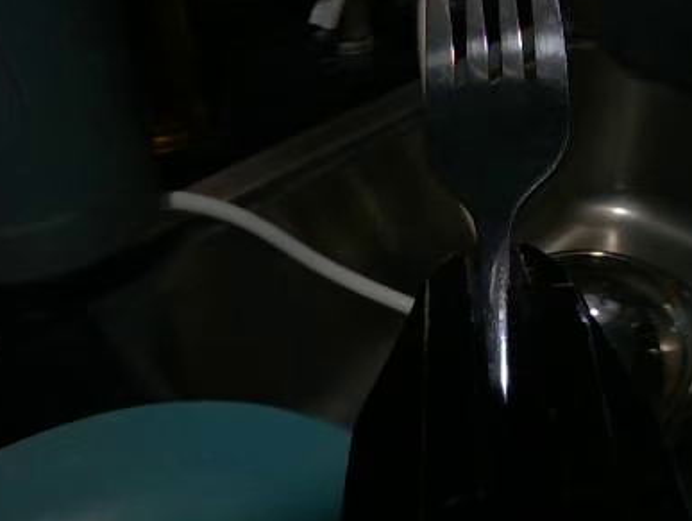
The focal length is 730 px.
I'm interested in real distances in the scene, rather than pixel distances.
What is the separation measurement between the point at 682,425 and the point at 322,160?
0.289 m

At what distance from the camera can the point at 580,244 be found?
0.597 m

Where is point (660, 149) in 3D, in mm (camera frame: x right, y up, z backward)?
(264, 92, -579)

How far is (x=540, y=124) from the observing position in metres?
0.103

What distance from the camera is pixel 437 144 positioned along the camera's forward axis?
106 mm

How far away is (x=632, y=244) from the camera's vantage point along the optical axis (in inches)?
23.53

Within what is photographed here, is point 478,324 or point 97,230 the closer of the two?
point 478,324

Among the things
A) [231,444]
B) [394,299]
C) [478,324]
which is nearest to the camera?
[478,324]

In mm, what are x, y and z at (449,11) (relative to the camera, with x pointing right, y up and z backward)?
(17, 41, -116)

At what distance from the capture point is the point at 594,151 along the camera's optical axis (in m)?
0.586

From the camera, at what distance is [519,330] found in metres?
0.083

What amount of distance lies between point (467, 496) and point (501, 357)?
0.059 feet

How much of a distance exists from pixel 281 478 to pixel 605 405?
0.173m

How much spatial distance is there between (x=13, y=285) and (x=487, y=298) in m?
0.300

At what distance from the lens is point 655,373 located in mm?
477

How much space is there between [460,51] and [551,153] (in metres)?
0.027

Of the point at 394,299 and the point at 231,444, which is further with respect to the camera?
the point at 394,299

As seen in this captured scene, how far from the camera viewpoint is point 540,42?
0.105 m

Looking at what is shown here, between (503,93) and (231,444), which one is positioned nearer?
(503,93)

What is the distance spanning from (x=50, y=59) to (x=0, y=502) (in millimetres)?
162

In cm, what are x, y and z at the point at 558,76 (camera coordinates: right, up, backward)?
(3.2, 2.8, -10.4)

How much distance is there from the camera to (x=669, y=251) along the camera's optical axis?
59.1cm

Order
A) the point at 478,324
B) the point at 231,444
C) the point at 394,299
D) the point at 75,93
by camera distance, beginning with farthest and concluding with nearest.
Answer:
the point at 394,299 > the point at 75,93 > the point at 231,444 > the point at 478,324
